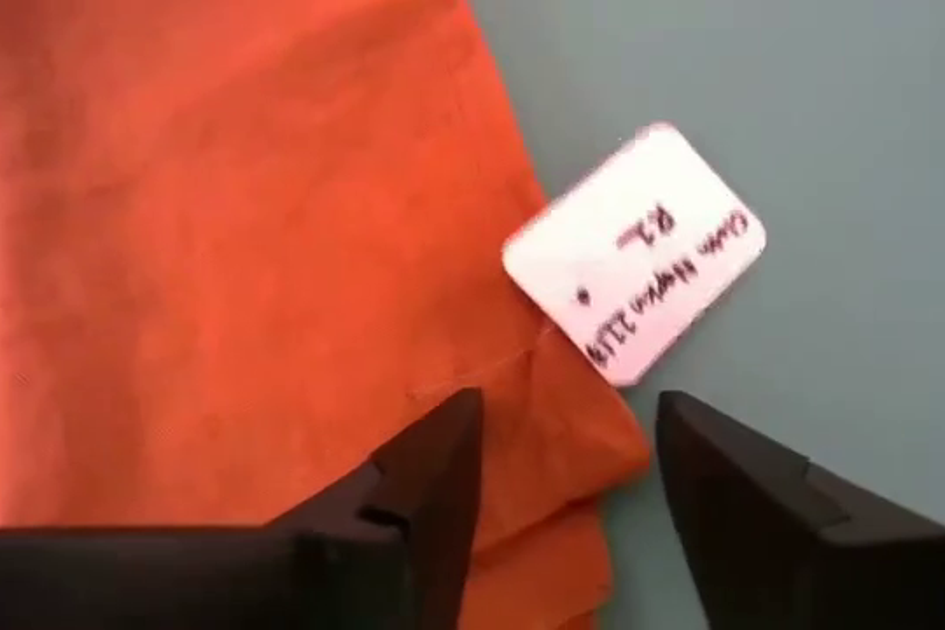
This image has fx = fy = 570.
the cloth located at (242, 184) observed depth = 0.13 m
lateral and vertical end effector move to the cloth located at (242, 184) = 0.07 m to the left; 0.04 m up
